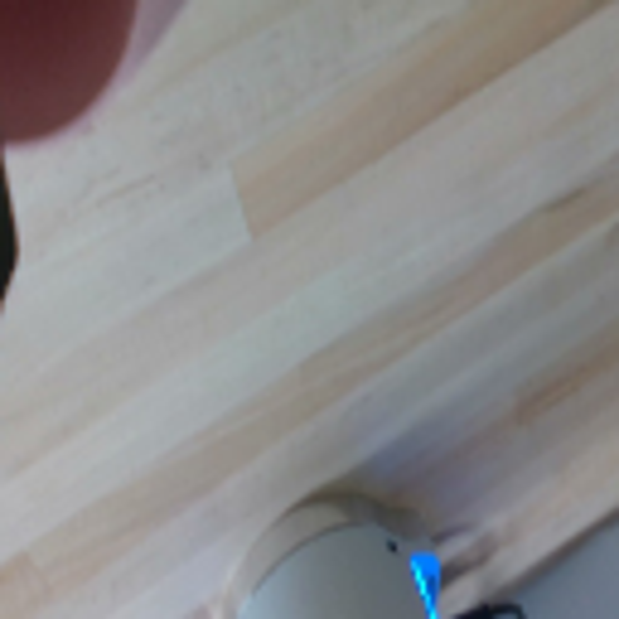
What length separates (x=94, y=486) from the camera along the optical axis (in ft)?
1.074

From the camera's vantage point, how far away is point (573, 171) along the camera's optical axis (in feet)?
1.137

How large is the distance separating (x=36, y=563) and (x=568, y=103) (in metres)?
0.348

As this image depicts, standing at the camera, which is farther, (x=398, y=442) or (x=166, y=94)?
(x=398, y=442)

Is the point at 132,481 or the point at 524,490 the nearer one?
the point at 132,481

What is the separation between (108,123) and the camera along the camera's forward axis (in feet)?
0.817

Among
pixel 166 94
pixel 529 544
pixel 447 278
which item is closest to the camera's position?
pixel 166 94

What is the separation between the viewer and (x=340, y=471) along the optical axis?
39.3cm

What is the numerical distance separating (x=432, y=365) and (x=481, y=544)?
0.558 ft

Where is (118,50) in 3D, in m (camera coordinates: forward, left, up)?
(0.158, 0.050, 0.051)

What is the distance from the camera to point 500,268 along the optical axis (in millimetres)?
361

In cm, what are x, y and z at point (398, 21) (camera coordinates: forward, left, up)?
(27.3, -4.0, 9.7)

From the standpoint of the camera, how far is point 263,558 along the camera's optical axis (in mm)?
391

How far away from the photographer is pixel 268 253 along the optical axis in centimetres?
30.2

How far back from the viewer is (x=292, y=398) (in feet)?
1.149

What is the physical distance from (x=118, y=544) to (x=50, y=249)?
0.152 m

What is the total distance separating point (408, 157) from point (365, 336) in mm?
84

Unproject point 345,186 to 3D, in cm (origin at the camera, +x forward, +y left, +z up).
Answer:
(30.1, -1.8, 4.6)

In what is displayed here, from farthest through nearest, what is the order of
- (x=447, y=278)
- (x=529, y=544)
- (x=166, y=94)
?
1. (x=529, y=544)
2. (x=447, y=278)
3. (x=166, y=94)

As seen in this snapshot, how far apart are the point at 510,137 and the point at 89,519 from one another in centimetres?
27.9

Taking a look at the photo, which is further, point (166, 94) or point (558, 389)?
point (558, 389)

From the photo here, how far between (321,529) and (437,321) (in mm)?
126

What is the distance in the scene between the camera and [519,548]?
0.510 m
